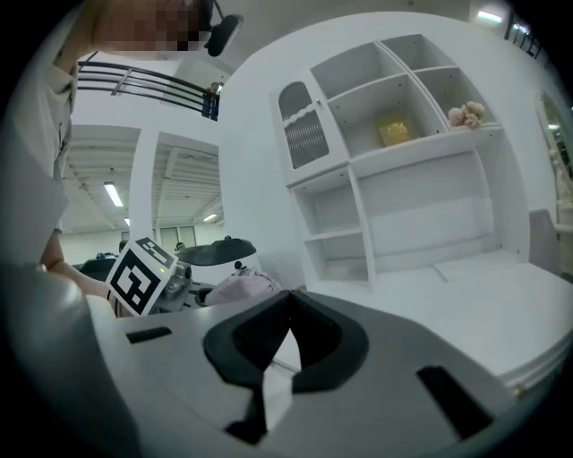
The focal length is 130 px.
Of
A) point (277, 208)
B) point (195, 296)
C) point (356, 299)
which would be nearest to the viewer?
point (195, 296)

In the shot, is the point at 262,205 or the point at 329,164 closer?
the point at 329,164

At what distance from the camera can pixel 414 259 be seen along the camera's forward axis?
50.9 centimetres

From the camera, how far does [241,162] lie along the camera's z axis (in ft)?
4.036

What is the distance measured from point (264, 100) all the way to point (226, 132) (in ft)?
2.216

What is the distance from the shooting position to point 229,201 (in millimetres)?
1398

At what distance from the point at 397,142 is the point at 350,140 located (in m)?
0.258

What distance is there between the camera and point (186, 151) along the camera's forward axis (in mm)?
1639

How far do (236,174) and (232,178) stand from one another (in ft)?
0.294

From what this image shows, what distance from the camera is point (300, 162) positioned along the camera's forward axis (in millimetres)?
561

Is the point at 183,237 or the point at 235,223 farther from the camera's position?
the point at 183,237

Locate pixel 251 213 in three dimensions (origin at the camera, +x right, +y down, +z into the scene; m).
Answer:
(-0.346, -0.109, 1.181)

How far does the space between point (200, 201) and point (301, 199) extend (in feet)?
13.748

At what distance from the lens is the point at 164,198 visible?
2.709 metres

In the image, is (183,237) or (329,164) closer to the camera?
(329,164)

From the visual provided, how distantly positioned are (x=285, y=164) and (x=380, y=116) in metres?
0.580

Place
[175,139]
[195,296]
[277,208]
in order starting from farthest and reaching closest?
[175,139]
[277,208]
[195,296]

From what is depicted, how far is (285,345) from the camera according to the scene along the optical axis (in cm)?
28.5

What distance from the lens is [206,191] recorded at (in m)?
3.221

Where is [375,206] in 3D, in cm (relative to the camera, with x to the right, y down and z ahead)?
(43.4, -9.8, 61.8)

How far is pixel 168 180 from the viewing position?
1.996 metres

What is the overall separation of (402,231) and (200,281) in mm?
1044

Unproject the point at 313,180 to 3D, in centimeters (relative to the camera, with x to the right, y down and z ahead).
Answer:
(10.1, -19.2, 55.2)
